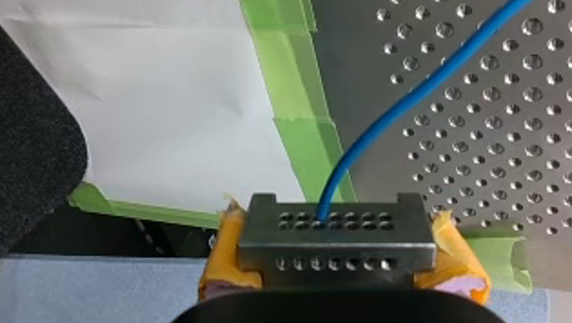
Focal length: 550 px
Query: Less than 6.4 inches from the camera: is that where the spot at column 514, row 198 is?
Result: no
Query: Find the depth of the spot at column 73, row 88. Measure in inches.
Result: 18.5 inches, roughly.
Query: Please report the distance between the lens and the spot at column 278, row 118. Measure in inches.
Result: Roughly 14.4 inches.
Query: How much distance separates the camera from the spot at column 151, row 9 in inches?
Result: Depth: 13.7 inches.
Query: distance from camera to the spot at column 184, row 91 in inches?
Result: Roughly 15.4 inches from the viewpoint.
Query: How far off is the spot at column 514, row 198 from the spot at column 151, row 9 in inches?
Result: They're about 10.0 inches apart.
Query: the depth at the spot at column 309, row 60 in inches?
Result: It's about 12.5 inches away.
